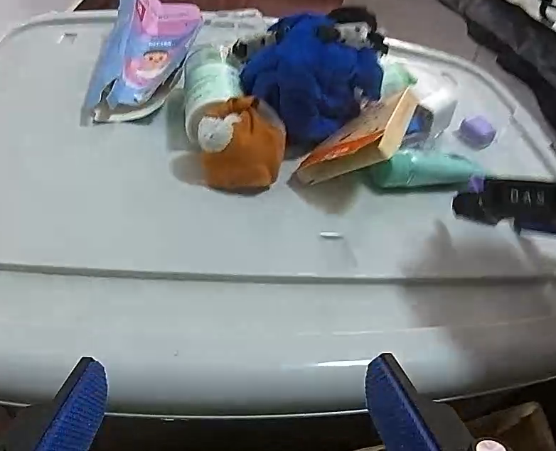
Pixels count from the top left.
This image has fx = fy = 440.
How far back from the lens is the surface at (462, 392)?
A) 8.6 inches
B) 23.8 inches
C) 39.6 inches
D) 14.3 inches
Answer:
A)
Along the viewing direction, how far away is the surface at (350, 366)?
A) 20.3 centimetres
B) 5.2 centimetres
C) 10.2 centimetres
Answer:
A)
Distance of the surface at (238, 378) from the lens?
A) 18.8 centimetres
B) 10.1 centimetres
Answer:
A)
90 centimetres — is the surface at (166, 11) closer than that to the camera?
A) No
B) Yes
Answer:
B)
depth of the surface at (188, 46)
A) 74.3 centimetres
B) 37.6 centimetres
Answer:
B)
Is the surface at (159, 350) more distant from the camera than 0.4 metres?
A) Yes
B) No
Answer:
B)
